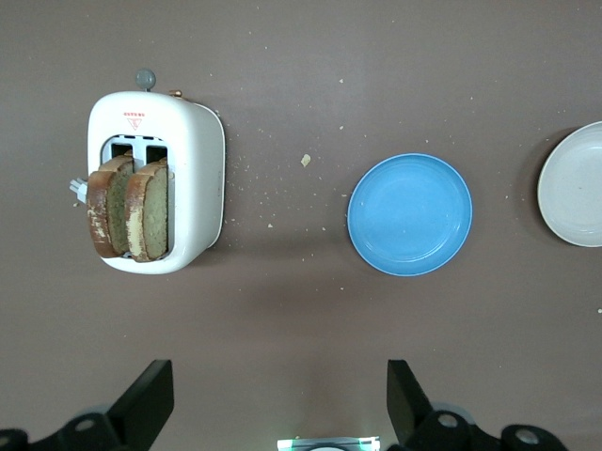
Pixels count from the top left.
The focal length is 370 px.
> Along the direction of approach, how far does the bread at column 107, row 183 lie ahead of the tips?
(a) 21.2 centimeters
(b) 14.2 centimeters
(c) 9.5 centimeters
a
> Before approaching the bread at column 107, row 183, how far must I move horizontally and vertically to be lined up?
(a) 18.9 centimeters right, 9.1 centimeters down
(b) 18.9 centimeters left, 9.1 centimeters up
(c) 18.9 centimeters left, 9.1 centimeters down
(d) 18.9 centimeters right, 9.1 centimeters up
b
